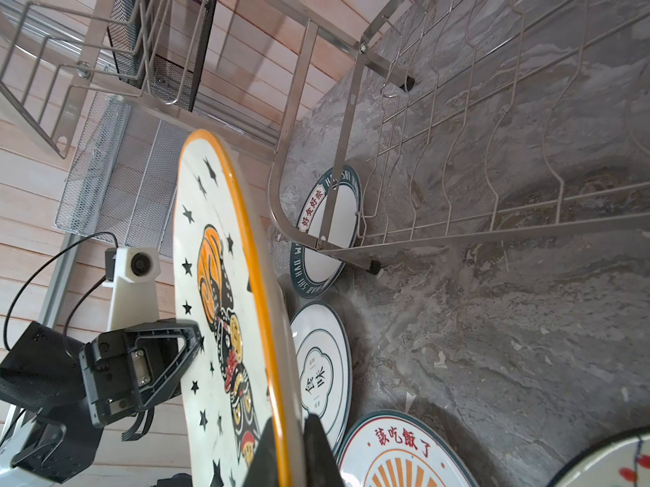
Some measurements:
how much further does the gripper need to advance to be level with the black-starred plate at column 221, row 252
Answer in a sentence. Along the tool axis, the black-starred plate at column 221, row 252 sits beyond the tool tip by 7 centimetres.
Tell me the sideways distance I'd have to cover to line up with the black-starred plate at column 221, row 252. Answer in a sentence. Lining my fingers up with the black-starred plate at column 221, row 252 takes a sideways move of 4 centimetres left.
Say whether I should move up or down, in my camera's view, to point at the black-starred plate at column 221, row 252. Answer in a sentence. To point straight at the black-starred plate at column 221, row 252, the robot's hand shifts in its camera picture up.
